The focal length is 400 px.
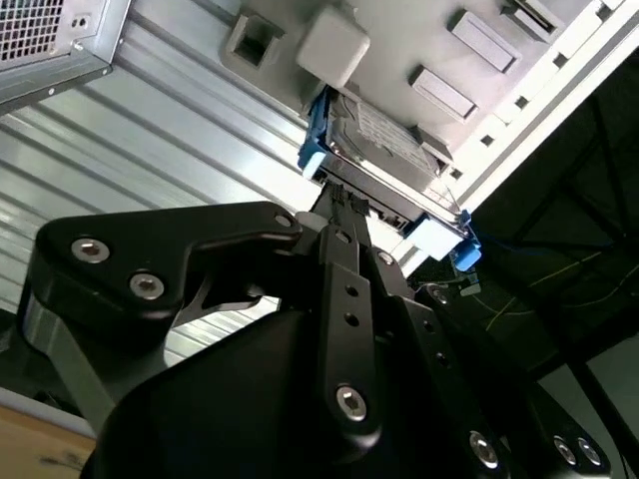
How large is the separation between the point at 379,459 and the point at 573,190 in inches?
52.91

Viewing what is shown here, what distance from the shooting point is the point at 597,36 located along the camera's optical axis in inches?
11.92

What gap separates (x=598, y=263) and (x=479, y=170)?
49.46 inches

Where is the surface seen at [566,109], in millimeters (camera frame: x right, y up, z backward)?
(211, 109, -332)

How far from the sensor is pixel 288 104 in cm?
33.9

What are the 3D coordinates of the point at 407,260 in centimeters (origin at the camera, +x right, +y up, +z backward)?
(9.7, -2.5, -42.7)

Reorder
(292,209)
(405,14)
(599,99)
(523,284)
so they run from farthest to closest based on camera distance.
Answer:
(523,284), (599,99), (292,209), (405,14)

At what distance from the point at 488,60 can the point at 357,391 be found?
311 millimetres

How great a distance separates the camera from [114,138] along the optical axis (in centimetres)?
36.8

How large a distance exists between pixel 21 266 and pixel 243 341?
510 millimetres

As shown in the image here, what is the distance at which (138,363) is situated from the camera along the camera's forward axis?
0.069 m

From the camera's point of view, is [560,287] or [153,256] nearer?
[153,256]

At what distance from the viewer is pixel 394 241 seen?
0.414 meters

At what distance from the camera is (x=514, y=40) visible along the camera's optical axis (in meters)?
0.297

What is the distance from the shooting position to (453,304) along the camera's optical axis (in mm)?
119

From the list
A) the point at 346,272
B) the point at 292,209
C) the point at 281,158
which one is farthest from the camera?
the point at 292,209

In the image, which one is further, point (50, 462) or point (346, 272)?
point (50, 462)

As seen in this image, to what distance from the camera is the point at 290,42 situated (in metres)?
0.311

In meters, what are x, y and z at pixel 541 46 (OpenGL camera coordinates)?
(0.172, 0.147, -0.300)

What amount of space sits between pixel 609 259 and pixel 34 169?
1.569 m

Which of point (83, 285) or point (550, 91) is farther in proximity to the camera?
point (550, 91)

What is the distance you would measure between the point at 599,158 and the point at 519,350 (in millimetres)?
814

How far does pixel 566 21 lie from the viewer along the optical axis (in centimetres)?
29.1
